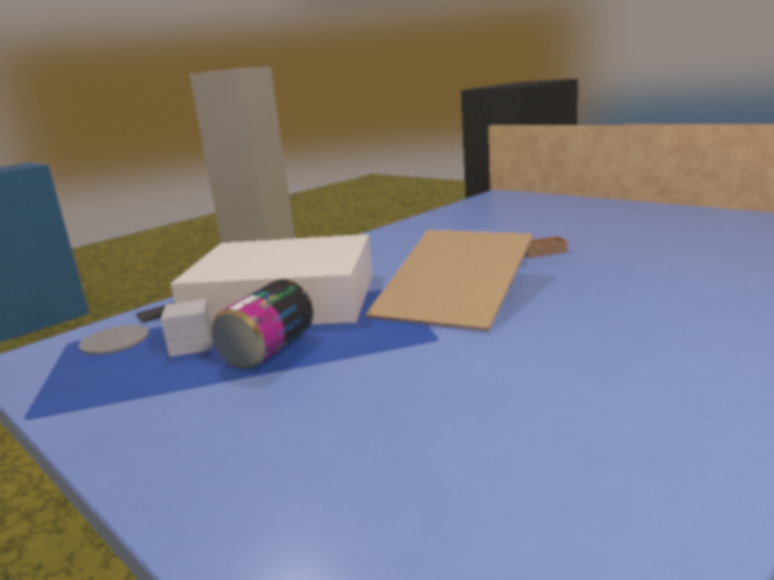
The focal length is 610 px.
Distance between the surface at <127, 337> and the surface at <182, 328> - 116 millimetres
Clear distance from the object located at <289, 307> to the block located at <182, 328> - 37 millimetres
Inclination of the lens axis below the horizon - 20 degrees
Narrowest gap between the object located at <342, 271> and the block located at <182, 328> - 18 millimetres
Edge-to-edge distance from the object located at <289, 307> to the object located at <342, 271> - 10 millimetres
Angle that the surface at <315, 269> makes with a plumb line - 89 degrees
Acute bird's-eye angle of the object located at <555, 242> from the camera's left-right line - 14 degrees
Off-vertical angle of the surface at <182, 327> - 0 degrees
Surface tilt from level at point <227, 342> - 90 degrees
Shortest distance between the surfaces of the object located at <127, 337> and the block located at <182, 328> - 43 millimetres
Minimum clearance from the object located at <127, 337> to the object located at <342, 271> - 42 millimetres
